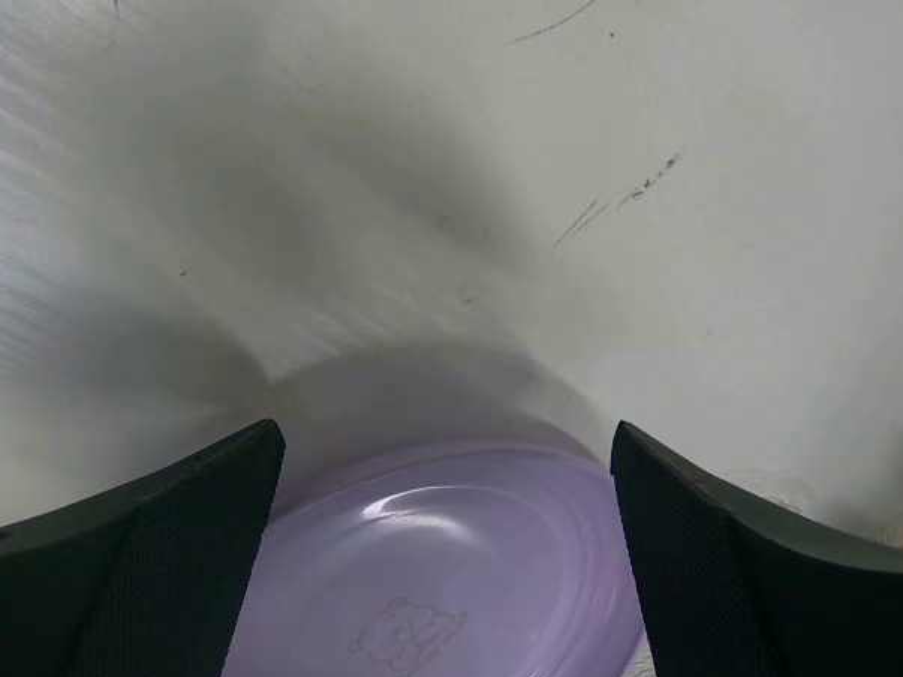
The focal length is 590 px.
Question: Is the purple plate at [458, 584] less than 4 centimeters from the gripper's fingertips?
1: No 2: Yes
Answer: 1

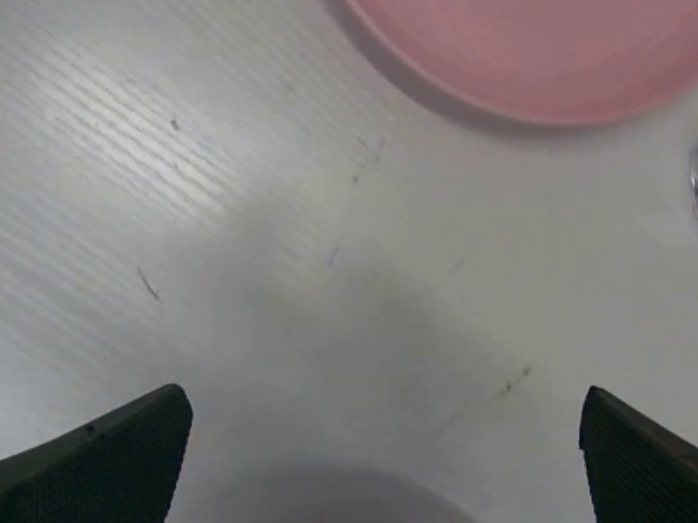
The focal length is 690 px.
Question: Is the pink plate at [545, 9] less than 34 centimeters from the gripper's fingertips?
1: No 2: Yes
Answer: 2

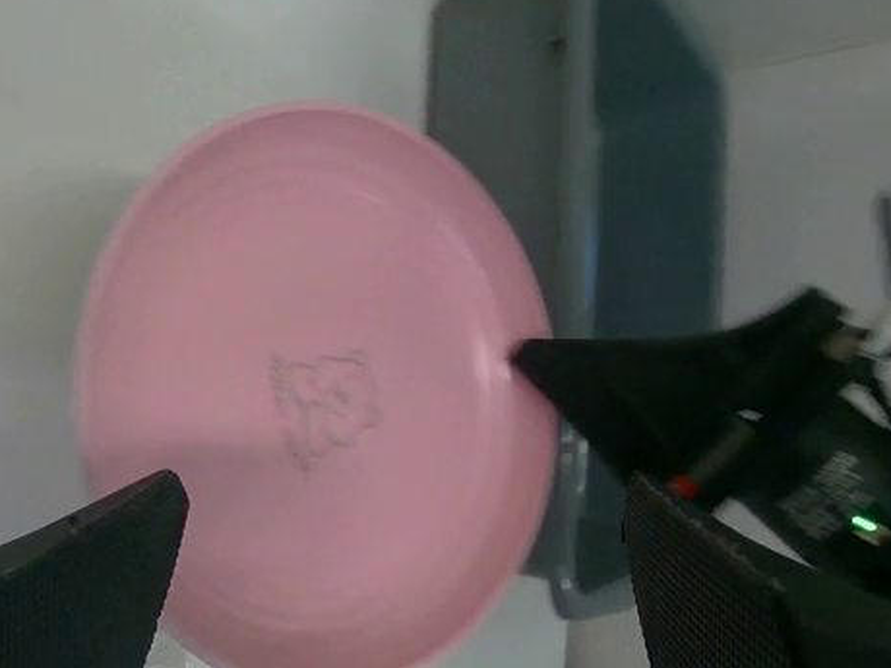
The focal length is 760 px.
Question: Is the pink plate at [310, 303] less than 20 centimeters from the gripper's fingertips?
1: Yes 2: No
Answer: 1

